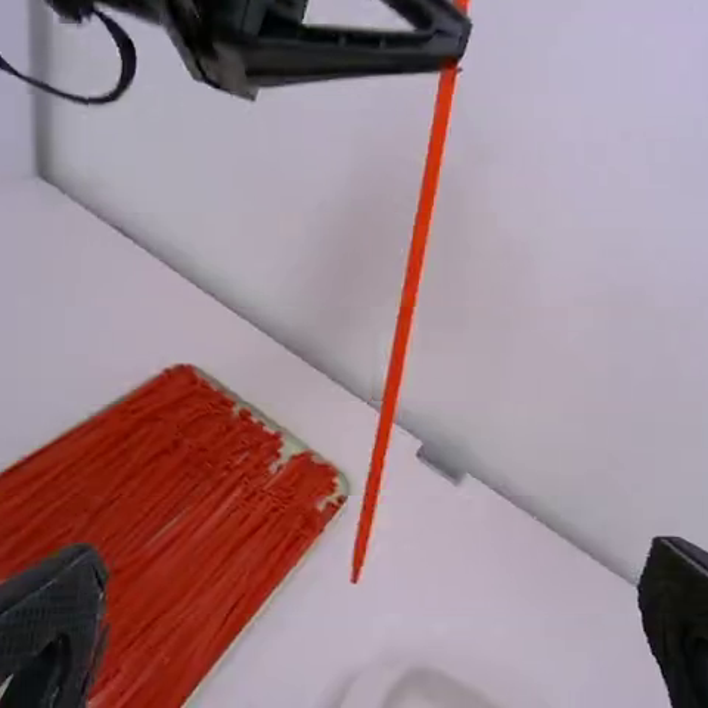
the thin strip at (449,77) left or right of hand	Right.
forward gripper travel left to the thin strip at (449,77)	7 inches.
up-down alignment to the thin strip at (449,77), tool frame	Up by 3 inches.
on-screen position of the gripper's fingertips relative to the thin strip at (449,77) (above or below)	Below.
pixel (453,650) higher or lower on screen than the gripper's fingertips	Lower.
